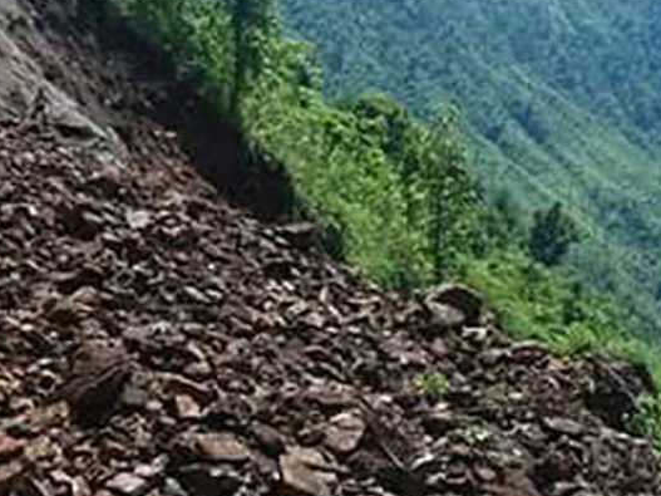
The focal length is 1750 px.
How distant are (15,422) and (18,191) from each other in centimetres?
872

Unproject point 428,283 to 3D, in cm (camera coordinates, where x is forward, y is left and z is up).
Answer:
(5334, -299, -107)

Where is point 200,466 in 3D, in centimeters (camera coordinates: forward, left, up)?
(2302, 172, -288)

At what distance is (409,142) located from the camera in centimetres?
6839

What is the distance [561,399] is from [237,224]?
7630mm

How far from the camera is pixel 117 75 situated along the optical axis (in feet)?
156

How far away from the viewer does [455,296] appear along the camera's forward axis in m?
38.0

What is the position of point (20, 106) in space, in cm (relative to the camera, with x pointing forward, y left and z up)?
(3756, 661, 302)

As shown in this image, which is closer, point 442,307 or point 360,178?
point 442,307

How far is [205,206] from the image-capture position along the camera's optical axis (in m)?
36.7

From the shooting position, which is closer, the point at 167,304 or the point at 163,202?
the point at 167,304

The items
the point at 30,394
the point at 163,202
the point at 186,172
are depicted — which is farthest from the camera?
the point at 186,172

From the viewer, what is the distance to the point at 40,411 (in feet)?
79.1

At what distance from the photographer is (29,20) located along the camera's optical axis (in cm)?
4590

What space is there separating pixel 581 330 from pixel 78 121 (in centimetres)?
2305

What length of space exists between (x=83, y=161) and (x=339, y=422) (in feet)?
37.3

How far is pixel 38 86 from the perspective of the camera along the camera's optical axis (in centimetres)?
4034

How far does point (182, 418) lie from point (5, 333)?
3.42 metres

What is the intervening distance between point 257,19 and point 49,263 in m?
26.2

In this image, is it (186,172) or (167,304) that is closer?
(167,304)

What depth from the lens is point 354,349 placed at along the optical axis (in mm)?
30620

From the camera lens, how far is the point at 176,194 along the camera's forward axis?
36.7m

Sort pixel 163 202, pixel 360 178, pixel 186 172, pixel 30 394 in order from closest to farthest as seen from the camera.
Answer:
pixel 30 394, pixel 163 202, pixel 186 172, pixel 360 178
